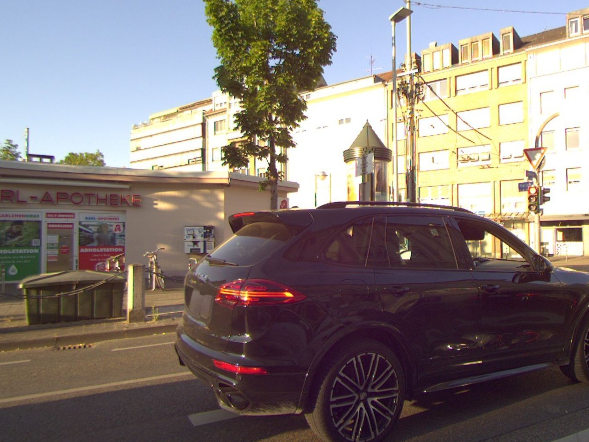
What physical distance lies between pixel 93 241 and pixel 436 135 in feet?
105

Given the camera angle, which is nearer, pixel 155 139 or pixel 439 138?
pixel 439 138

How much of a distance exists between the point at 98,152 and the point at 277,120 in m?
79.9

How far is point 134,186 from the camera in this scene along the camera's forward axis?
60.0 feet

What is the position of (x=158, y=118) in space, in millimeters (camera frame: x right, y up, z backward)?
(-19378, 14246, -68524)

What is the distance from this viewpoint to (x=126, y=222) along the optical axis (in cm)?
1816

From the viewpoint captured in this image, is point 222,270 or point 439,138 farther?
point 439,138

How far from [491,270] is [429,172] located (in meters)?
39.1

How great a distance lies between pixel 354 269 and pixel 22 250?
1693cm

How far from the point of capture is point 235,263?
10.3 ft

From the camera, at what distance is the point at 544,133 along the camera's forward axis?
37278 mm

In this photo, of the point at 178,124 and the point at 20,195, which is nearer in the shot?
the point at 20,195

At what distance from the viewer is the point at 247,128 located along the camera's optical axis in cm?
1016

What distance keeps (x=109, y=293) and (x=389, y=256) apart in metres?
6.85

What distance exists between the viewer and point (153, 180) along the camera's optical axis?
728 inches

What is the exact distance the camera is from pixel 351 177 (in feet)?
50.4

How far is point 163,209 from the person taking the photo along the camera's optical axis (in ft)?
60.8

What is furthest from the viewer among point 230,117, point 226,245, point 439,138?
point 439,138

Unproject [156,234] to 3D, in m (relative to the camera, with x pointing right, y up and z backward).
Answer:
(-5.32, -0.49, -18.44)

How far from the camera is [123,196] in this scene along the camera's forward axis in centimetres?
1812

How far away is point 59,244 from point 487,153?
32.9 meters

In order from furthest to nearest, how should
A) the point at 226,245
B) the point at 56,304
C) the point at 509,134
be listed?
the point at 509,134
the point at 56,304
the point at 226,245

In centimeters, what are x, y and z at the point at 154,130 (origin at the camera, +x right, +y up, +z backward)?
(-1984, 1255, -6837)
